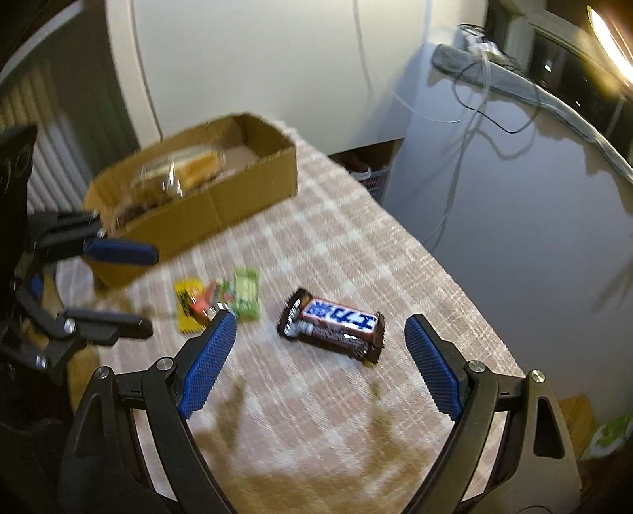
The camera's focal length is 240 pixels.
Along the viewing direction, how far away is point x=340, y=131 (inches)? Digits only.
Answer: 21.1
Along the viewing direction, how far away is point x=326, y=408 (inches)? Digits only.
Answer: 5.9
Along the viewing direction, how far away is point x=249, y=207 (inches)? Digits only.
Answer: 9.9
